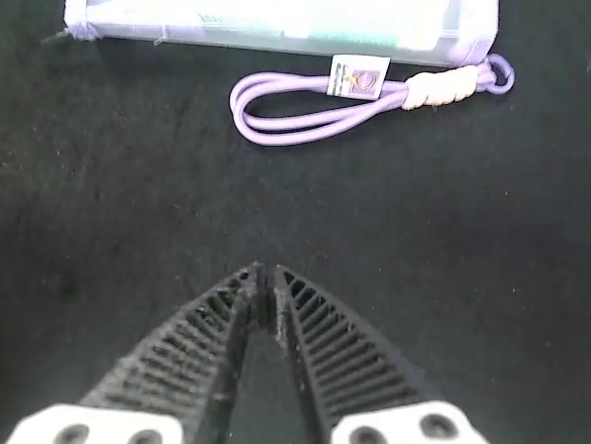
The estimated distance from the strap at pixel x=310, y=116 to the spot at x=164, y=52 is 9 centimeters.
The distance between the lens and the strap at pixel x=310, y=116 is 24 centimeters.
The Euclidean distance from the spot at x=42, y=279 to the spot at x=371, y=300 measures 18 centimeters.
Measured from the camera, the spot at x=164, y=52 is 25 centimeters away.
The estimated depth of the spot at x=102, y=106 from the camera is 24 centimeters.
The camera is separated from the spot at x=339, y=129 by 24 centimeters.
